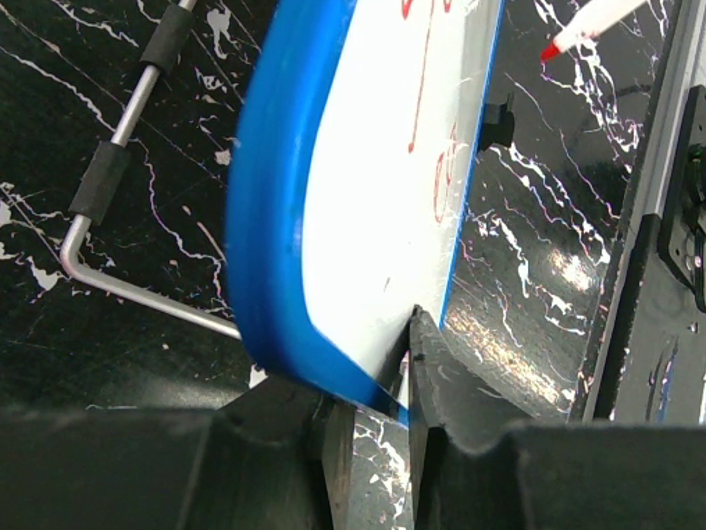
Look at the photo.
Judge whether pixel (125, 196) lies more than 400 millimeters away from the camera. No.
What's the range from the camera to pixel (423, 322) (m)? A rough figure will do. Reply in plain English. Relative to the camera, pixel (423, 322) sits at a depth of 0.14 meters.
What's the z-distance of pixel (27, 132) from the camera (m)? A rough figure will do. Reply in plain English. Looking through the camera, pixel (27, 132) is about 0.18 meters away.
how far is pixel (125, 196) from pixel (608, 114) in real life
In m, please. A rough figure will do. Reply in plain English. The segment joining pixel (608, 114) and pixel (125, 196) has a length of 0.35 meters.
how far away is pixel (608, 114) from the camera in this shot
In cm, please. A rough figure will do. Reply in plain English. Pixel (608, 114) is at a depth of 40 centimeters.
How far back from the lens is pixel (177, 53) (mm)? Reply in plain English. From the lens, pixel (177, 53) is about 203 millimeters away.
